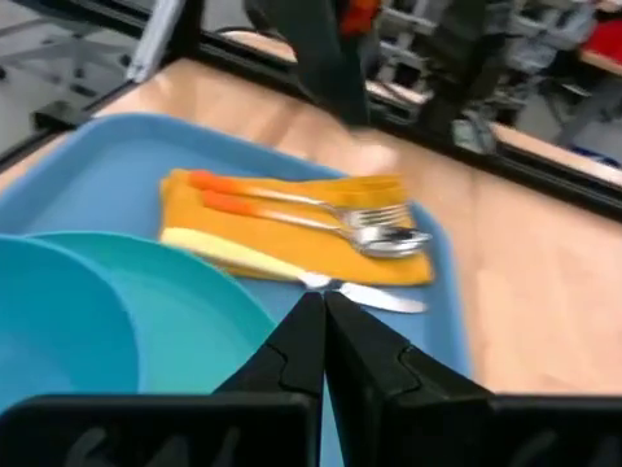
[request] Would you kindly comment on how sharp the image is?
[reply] The image is rather soft and blurry overall.
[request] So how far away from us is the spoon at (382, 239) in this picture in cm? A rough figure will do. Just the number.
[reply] 38
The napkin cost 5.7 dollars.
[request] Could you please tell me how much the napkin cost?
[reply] 5.7 dollars
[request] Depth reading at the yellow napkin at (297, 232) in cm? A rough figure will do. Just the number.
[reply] 37
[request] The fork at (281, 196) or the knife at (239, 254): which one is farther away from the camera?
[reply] fork
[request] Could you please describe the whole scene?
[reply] A blue tray on a light wooden table holds a fork and a spoon on a folded yellow napkin, with a knife beside them. Teal and blue dishes sit at the left, and a black gripper reaches in from the bottom. Dark mechanical equipment is visible in the background.
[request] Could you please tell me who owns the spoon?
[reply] I'm sorry, but the photo can't show who owns the spoon.
